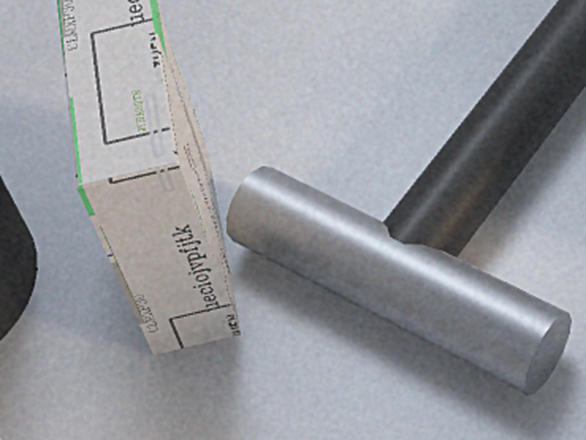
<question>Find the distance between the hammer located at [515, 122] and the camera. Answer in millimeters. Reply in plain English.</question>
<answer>Somewhere near 473mm.</answer>
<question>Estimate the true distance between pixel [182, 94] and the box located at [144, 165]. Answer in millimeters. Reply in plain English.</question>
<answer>My estimate is 70mm.</answer>
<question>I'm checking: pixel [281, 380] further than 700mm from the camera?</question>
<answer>No</answer>
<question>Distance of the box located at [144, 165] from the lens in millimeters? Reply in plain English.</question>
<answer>Depth: 403mm.</answer>
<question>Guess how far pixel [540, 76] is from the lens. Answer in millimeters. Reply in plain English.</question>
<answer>It's roughly 481mm from the lens.</answer>
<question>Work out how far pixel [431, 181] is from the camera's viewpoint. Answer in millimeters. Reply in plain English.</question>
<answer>Roughly 463mm.</answer>
